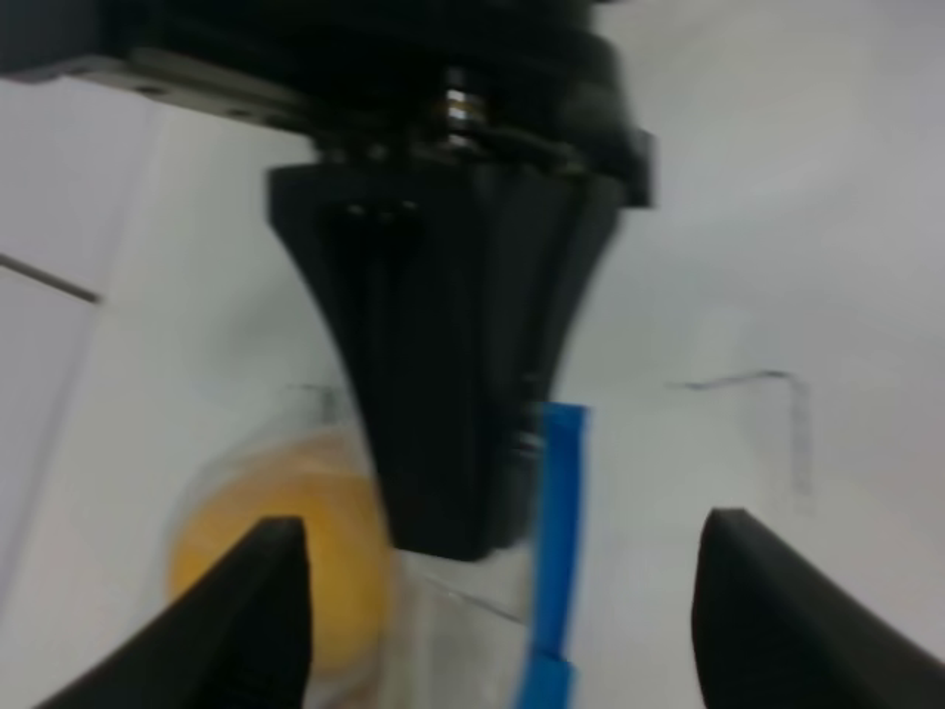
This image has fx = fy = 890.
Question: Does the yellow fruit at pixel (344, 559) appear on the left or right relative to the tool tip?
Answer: left

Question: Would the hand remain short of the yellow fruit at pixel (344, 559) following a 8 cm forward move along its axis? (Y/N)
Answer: Y.

